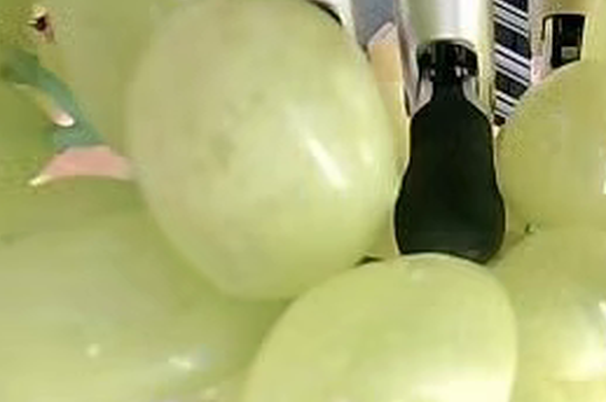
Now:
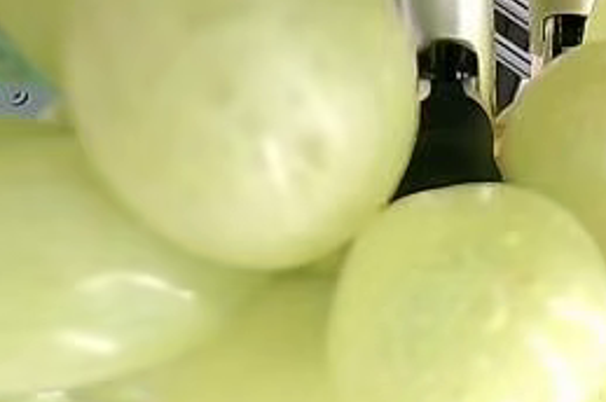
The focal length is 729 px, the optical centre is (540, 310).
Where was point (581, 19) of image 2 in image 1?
on the gripper
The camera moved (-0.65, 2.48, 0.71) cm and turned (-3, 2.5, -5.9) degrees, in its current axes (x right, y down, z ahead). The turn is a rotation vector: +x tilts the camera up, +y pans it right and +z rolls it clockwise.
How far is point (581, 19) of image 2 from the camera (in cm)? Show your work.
Same point in image 1: it moves with the camera, so can't triangulate
Estimated depth ~ 13.9 cm
